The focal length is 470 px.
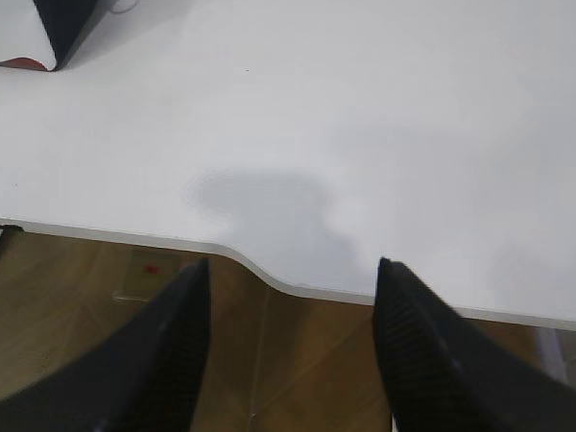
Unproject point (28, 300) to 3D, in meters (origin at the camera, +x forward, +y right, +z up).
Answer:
(1.160, -0.621, -0.200)

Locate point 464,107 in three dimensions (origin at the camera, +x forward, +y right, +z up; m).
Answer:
(0.425, 0.161, 0.099)

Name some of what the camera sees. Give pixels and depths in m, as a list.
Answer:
- curved cut-out [267, 276]: 0.331 m

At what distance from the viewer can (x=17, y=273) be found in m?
1.193

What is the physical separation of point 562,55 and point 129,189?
438mm

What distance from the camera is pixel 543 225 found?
36.4 centimetres

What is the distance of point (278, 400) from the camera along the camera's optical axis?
1065 millimetres

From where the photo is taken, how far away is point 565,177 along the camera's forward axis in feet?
1.276

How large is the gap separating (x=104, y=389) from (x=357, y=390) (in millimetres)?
1099

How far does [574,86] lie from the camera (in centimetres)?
44.7

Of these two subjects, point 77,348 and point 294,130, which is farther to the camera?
point 77,348

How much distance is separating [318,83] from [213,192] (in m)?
0.151

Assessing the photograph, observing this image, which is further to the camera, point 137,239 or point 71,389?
point 137,239

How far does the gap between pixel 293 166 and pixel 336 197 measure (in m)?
0.044

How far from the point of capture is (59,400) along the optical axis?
0.067 metres

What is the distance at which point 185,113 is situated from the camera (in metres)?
0.400

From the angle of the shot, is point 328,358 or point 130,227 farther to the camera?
point 328,358

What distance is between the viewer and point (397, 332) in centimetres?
10.3
